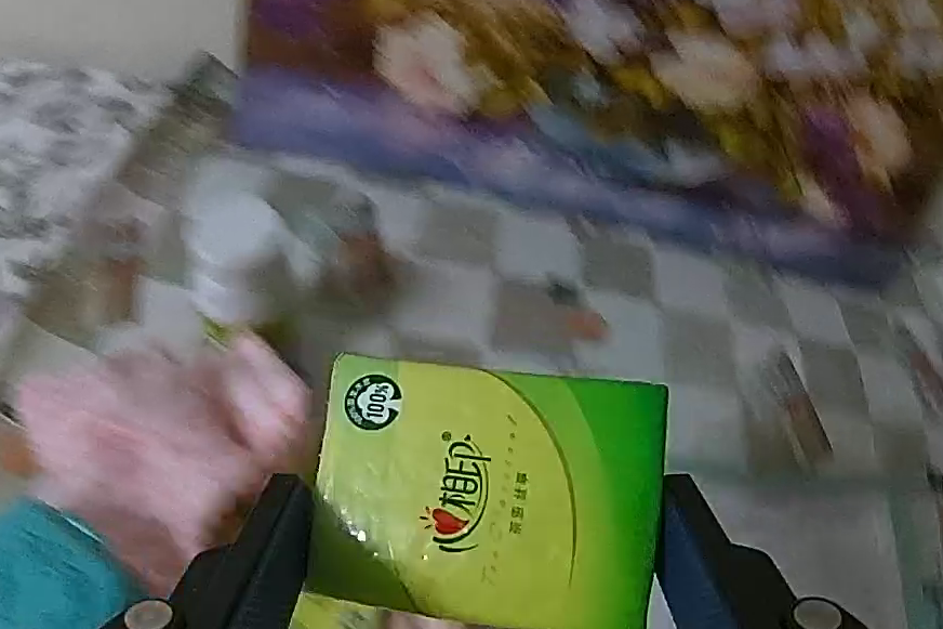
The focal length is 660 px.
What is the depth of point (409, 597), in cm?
10.1
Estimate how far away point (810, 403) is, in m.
0.45
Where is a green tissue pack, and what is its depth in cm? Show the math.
Pixel: (495, 499)
Endpoints: (474, 624), (500, 372)
Span in pixels = √((500 − 474)² + (624 − 372)²) = 253 px
Real span ≈ 4.2 cm
Depth = focal length × real span / span in pixels = 660 × 4.2 / 253 = 11.0 cm
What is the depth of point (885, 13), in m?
0.39
